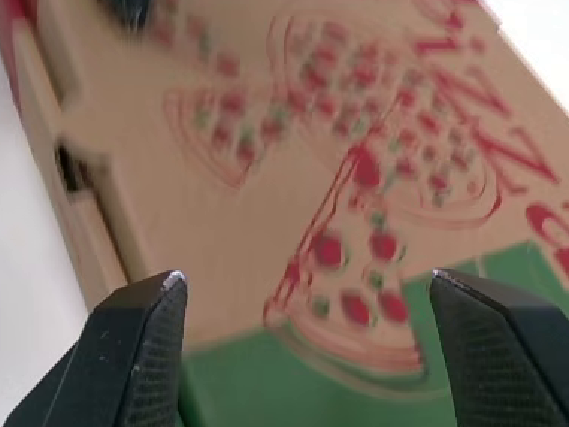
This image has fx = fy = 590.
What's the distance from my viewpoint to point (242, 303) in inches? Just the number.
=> 5.5
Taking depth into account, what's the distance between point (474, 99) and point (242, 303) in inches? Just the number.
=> 5.6
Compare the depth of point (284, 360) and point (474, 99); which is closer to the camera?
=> point (284, 360)
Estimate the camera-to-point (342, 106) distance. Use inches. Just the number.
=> 7.8
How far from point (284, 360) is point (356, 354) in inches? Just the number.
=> 0.8
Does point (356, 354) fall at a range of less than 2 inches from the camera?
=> No
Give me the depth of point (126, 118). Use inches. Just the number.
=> 6.2
